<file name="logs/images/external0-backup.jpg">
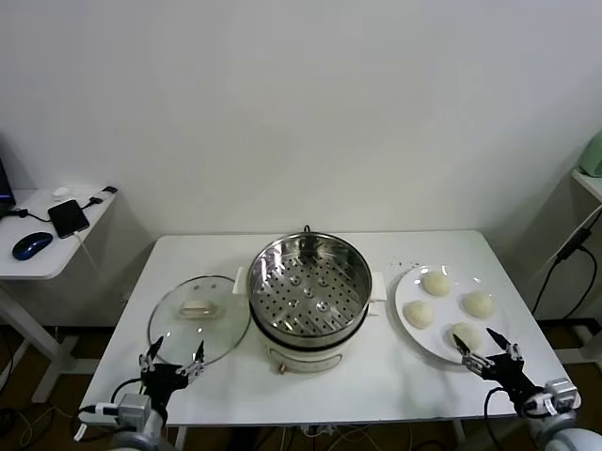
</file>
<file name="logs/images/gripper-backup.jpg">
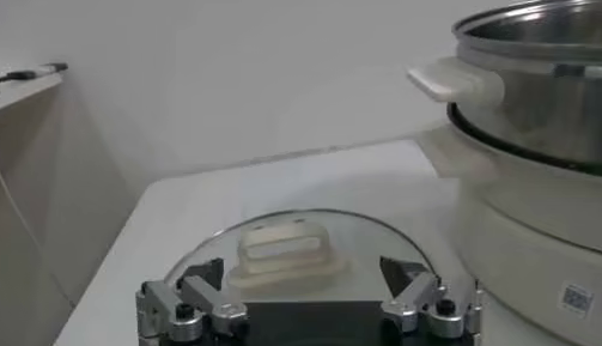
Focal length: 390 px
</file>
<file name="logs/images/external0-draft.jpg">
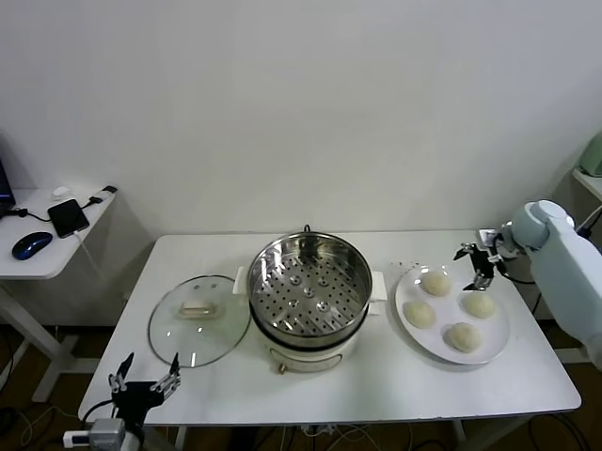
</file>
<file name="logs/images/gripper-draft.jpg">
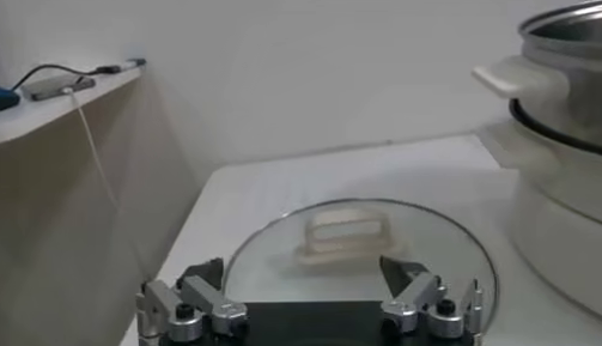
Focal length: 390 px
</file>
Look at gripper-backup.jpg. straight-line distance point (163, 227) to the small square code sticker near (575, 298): 46 cm.
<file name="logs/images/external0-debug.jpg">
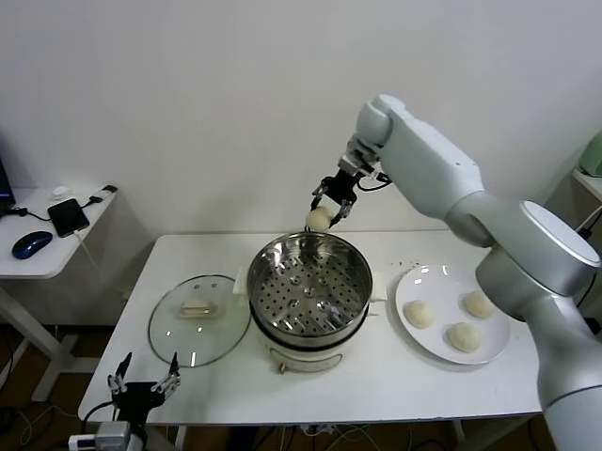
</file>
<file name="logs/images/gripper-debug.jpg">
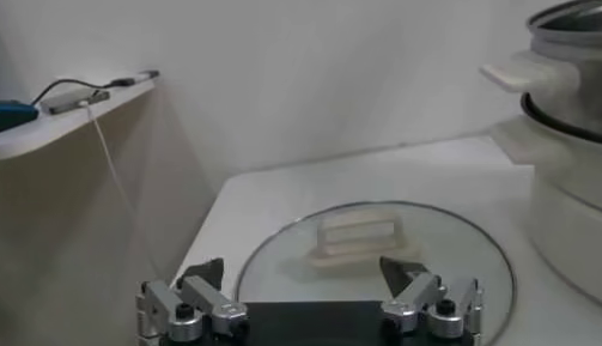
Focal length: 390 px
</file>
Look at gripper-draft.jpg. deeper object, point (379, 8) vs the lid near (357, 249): Point (379, 8).
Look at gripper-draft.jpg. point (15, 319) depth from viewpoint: 97 cm.
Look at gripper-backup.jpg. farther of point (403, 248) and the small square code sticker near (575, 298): Point (403, 248).
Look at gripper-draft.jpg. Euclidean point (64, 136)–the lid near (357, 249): 65 cm.
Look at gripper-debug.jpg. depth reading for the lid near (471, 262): 41 cm.
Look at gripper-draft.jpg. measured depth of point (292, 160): 73 cm.
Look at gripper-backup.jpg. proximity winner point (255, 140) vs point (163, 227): Point (163, 227).
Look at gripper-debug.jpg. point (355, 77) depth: 69 cm.
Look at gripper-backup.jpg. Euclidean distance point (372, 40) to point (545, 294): 46 cm.
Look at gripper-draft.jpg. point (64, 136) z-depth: 75 cm.
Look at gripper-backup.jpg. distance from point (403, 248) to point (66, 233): 65 cm.
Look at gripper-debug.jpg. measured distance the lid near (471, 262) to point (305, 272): 17 cm.
